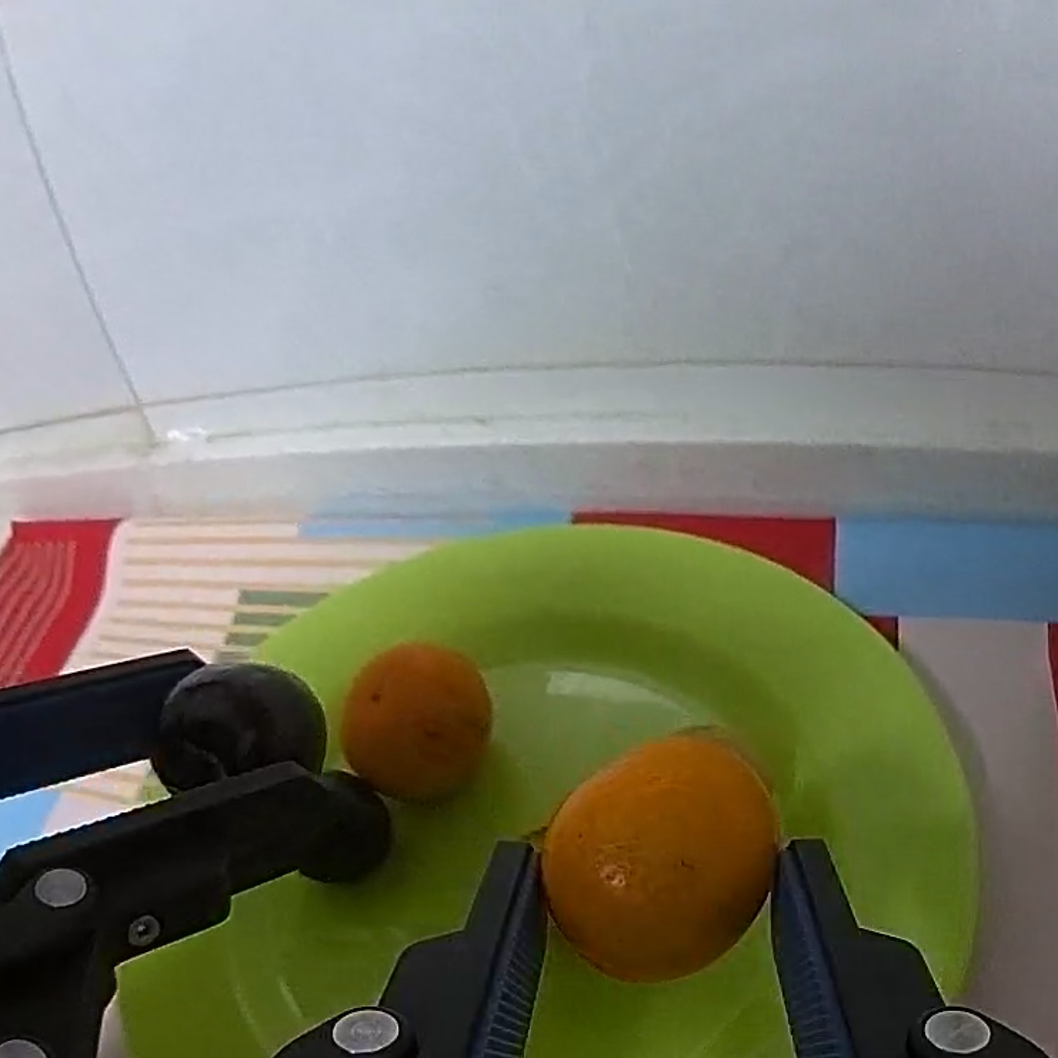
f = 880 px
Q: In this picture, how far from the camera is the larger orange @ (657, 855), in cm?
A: 11.0 centimeters
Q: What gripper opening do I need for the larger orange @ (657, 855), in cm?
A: 3.4 centimeters
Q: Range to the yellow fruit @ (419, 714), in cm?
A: 21.0 centimeters
